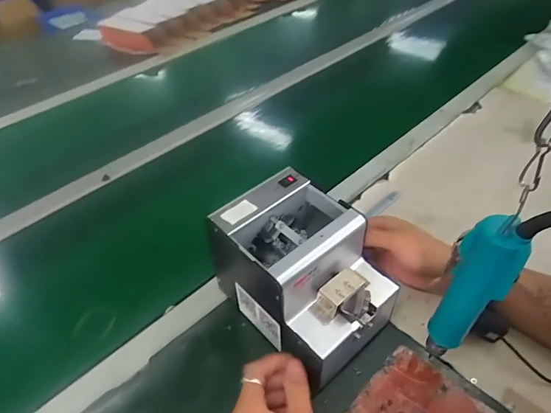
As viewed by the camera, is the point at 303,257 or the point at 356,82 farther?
the point at 356,82

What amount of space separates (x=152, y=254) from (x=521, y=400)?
25.69 inches

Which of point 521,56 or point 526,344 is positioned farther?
point 521,56

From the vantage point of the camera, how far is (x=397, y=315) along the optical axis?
1.701 feet

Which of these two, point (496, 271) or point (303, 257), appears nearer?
point (496, 271)

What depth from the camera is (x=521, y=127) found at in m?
0.82

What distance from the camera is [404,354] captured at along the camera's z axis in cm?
43.3

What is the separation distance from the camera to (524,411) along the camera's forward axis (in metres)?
0.42

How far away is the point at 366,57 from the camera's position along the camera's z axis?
1245 mm

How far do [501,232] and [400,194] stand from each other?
36.3 cm

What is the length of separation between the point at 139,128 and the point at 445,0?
3.406 ft

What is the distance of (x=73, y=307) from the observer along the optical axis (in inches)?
32.19

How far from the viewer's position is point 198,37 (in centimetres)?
127.3

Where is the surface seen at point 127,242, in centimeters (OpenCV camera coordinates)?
(-28.5, 6.9, 80.0)

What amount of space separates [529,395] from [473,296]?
0.19 m

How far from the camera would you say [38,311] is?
795mm

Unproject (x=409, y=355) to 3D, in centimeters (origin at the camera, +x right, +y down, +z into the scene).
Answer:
(14.0, 15.5, 43.2)

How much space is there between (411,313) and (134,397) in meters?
0.34

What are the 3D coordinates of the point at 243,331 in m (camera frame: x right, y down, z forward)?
(-0.039, 0.153, 0.506)

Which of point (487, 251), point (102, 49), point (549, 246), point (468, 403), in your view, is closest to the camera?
point (487, 251)

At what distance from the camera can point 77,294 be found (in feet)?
2.66

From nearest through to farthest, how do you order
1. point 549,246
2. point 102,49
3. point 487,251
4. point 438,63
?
point 487,251 < point 549,246 < point 102,49 < point 438,63
